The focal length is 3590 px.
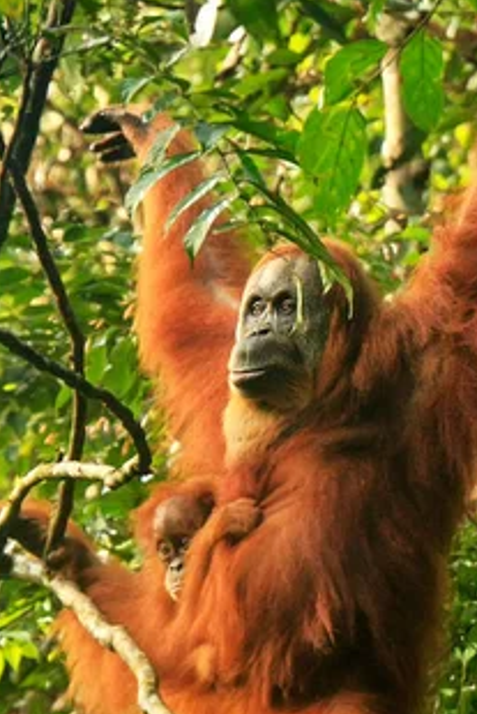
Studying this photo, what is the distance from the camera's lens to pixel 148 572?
31.8 ft

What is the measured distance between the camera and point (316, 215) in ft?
21.1

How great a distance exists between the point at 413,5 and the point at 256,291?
2.88 feet

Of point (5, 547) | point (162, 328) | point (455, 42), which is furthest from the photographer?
point (455, 42)

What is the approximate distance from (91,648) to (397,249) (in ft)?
9.92

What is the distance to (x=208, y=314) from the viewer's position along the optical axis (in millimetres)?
10802

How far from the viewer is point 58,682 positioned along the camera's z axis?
1284 cm

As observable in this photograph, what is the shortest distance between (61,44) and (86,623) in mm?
2587

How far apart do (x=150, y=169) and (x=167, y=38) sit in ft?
18.6

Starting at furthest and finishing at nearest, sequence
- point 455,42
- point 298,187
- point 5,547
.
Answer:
point 455,42
point 298,187
point 5,547

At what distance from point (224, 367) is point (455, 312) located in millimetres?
1829

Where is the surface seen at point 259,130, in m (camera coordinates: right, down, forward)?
(0.03, -0.37, 5.80)

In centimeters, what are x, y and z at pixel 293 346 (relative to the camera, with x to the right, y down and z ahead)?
(14, -3, 930)

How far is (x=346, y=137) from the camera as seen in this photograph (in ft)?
20.1

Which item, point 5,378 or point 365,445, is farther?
point 5,378

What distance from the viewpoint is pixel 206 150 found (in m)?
5.33

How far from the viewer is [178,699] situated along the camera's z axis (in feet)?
30.4

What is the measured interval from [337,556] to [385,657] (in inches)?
10.8

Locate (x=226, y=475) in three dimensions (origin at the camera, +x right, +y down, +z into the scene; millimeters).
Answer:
(-30, 314, 9489)

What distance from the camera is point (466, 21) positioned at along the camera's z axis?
14813 millimetres

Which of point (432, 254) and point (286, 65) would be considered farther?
point (286, 65)

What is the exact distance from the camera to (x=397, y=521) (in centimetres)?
871

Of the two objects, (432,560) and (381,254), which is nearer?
(432,560)
